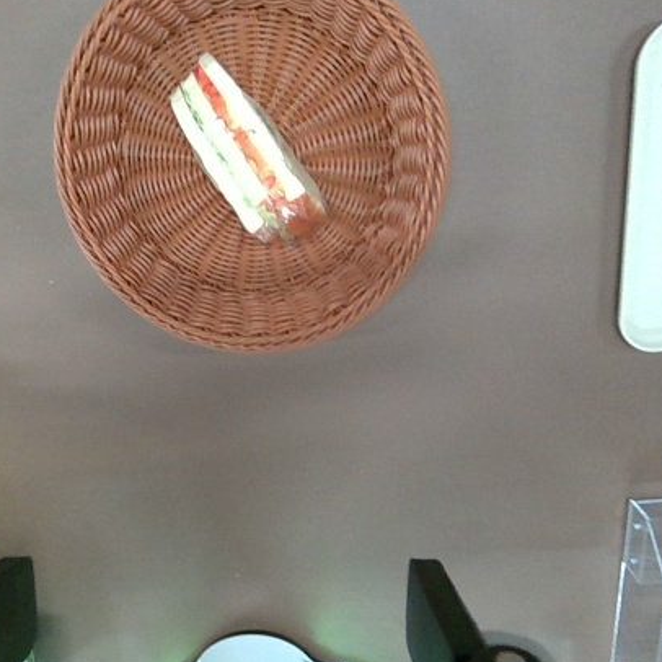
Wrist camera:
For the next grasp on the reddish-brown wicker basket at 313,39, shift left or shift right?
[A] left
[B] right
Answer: [B] right
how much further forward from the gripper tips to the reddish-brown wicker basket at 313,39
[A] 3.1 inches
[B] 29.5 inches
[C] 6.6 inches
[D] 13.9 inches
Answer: [D] 13.9 inches
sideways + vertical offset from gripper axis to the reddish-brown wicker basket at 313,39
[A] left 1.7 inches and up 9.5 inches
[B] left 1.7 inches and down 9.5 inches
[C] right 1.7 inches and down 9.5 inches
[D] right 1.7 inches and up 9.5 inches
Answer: [D] right 1.7 inches and up 9.5 inches
